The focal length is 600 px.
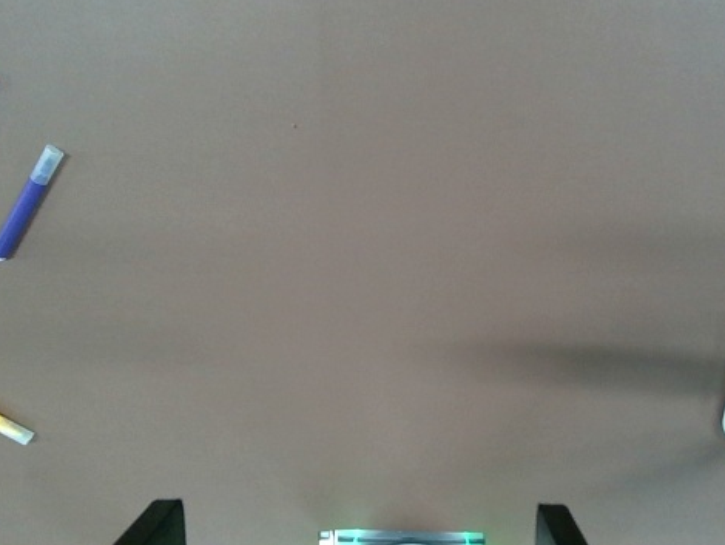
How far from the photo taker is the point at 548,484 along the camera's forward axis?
65.3cm

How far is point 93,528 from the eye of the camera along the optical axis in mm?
719

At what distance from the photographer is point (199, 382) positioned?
646 millimetres

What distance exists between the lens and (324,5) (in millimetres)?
522

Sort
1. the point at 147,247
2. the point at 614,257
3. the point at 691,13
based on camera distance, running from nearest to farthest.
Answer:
1. the point at 691,13
2. the point at 614,257
3. the point at 147,247

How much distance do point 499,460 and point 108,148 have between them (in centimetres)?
51.0

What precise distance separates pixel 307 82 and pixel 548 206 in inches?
9.77

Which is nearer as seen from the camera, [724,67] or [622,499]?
[724,67]

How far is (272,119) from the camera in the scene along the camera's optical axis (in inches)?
21.85

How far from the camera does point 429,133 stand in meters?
0.547

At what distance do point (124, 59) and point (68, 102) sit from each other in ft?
0.221

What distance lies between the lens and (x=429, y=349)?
61.3 cm

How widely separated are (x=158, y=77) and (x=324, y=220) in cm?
19.3

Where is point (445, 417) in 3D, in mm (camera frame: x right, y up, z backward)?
(90, -157, -637)

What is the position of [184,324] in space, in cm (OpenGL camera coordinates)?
(-18.2, -5.4, -62.6)

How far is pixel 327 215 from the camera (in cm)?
57.8

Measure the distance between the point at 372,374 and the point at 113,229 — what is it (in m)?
0.294

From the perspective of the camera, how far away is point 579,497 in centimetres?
65.6

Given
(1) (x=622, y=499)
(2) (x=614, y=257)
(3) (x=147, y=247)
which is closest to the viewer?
(2) (x=614, y=257)

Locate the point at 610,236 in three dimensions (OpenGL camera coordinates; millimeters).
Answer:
(239, 34, -562)

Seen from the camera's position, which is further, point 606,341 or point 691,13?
point 606,341

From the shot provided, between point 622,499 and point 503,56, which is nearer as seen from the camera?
point 503,56

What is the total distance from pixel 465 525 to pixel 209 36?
1.900 ft
